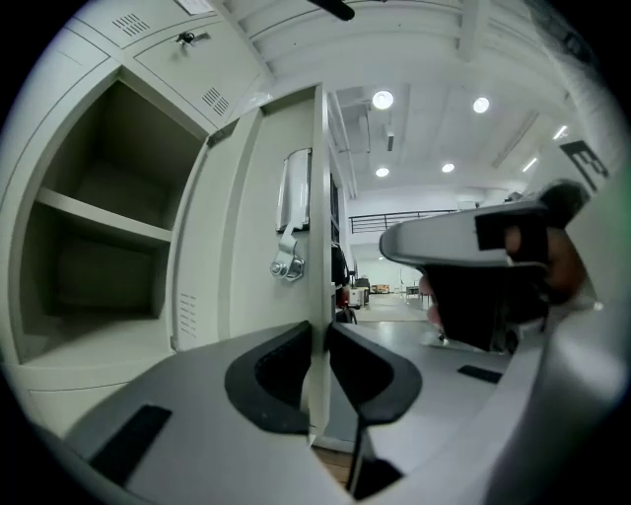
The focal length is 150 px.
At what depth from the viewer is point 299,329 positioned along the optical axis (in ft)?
0.305

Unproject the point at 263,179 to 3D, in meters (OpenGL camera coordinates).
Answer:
(-0.061, 0.082, -0.154)

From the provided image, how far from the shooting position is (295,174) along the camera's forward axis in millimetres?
133

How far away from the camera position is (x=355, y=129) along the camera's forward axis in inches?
144.72

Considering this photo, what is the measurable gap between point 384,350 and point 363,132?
535.8cm

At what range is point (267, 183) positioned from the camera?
0.494 feet

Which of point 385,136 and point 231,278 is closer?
point 231,278

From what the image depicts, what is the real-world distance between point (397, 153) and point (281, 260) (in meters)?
6.070

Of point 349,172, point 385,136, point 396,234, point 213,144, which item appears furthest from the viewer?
point 349,172

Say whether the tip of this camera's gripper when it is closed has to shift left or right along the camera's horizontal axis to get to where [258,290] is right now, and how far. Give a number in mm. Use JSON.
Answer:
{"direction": "left", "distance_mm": 64}

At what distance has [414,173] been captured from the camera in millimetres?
4950

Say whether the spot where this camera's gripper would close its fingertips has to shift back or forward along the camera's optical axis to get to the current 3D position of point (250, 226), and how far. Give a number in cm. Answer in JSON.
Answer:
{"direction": "forward", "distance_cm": 3.8}

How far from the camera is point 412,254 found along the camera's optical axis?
0.075 metres

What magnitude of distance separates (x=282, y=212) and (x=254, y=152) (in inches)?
4.61

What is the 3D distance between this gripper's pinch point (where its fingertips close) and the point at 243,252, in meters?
0.107

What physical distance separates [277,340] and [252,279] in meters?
0.076

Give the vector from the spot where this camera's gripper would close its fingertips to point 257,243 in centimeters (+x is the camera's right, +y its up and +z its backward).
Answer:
(-6.7, 6.1, -3.2)

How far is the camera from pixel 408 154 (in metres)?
4.193

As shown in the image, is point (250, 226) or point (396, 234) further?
point (250, 226)

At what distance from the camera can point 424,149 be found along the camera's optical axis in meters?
3.827

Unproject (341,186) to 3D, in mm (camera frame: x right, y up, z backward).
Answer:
(961, 2553, -5588)

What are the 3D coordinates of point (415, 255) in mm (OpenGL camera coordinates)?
(54, -3, -73)

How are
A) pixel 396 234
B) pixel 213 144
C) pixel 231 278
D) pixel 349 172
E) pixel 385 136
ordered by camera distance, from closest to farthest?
pixel 396 234 → pixel 231 278 → pixel 213 144 → pixel 385 136 → pixel 349 172

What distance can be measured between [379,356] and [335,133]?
4.931 meters

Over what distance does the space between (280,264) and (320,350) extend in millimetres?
75

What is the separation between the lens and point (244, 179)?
0.163m

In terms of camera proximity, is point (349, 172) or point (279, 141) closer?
point (279, 141)
